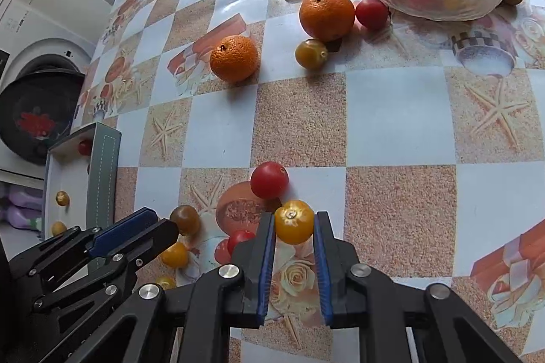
camera range to the yellow-orange tomato located at [174, 257] (centimetres): 16.9
camera range to the red tomato located at [269, 180] (centimetres): 15.1
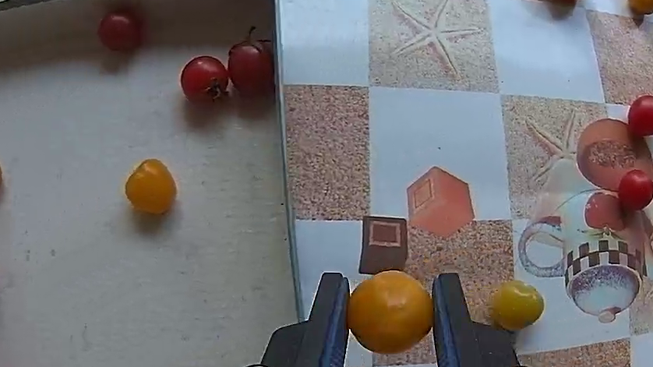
camera range to the tray (centimetres): 17.2
camera range to the orange fruit located at [388, 308] (centimetres): 11.1
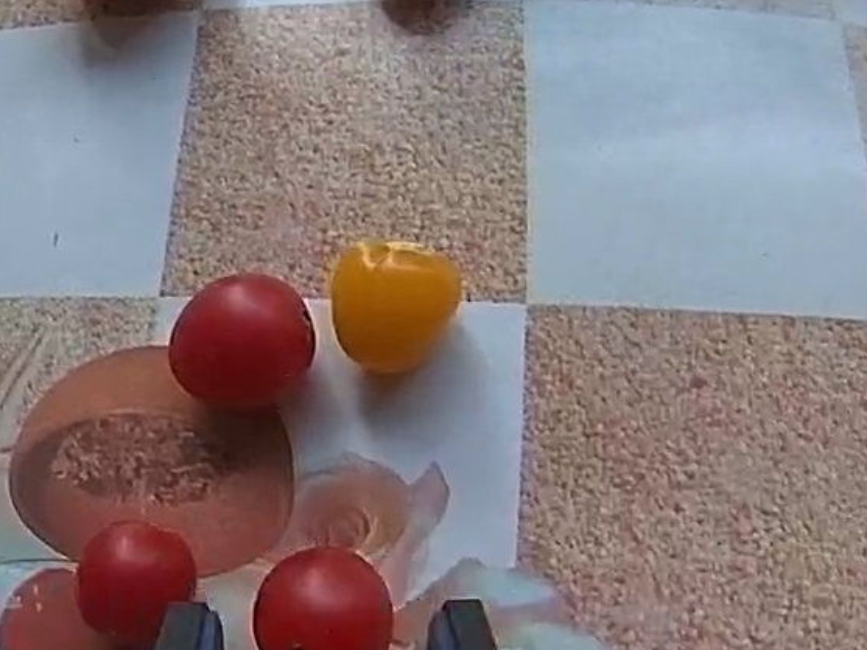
camera range to the red tomato located at [243, 338] (centimetres): 15.0
camera range to the yellow-orange tomato located at [399, 296] (centimetres): 14.8
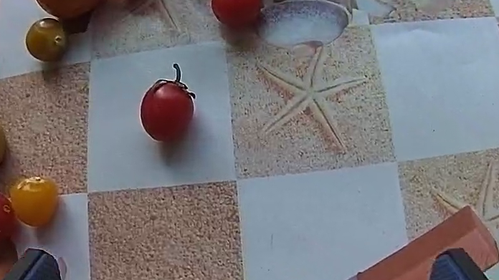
camera range to the red cherry tomato located at [168, 102] (centimetres): 17.2
